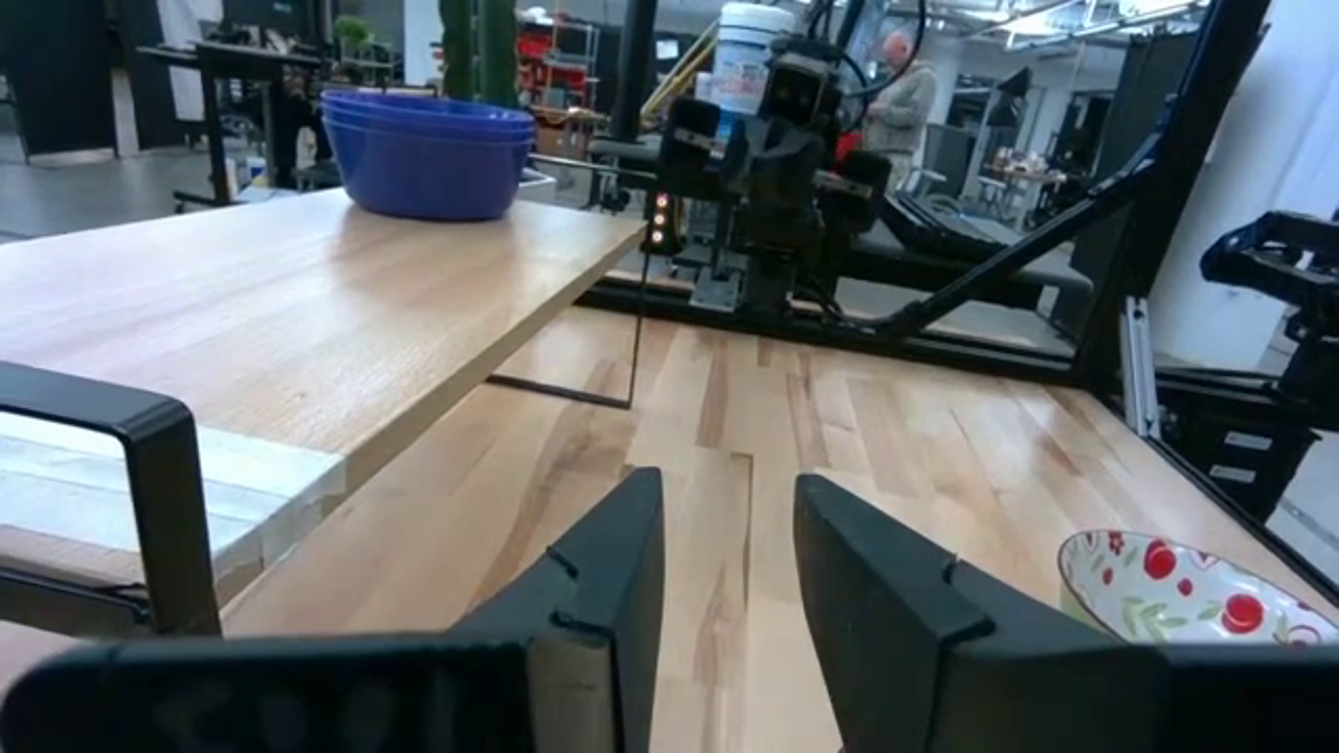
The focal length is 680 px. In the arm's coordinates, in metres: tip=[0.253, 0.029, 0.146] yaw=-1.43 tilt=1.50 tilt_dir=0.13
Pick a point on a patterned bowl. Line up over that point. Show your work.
Patterned bowl: at (1155, 592)
Spot straight below the gripper: below the image
Error right in the image ≈ 0.246 m
Error up in the image ≈ 0.167 m
Image right, in the arm's axes = (cos(yaw), sin(yaw)) = (cos(-1.43), sin(-1.43)) = (0.140, -0.990)
Image up, in the arm's axes = (-sin(yaw), cos(yaw)) = (0.990, 0.140)
Move = error right × image right + error up × image up = 0.246 × (0.140, -0.990) + 0.167 × (0.990, 0.140) = (0.200, -0.220) m
Target = tip + move = (0.253, 0.029) + (0.200, -0.220) = (0.453, -0.191) m
Length of the move = √(0.200² + (-0.220)²) = 0.297 m
Lined up to begin with (within 0.02 m)? 0.297 ≥ 0.02, so no
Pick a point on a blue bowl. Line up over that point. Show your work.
Blue bowl: at (415, 176)
Spot straight below the gripper: below the image
Error right in the image ≈ -0.161 m
Error up in the image ≈ 0.307 m
Image right, in the arm's axes = (cos(yaw), sin(yaw)) = (cos(-1.43), sin(-1.43)) = (0.140, -0.990)
Image up, in the arm's axes = (-sin(yaw), cos(yaw)) = (0.990, 0.140)
Move = error right × image right + error up × image up = -0.161 × (0.140, -0.990) + 0.307 × (0.990, 0.140) = (0.281, 0.202) m
Target = tip + move = (0.253, 0.029) + (0.281, 0.202) = (0.534, 0.231) m
Length of the move = √(0.281² + 0.202²) = 0.346 m
Lined up to begin with (within 0.02 m)? 0.346 ≥ 0.02, so no
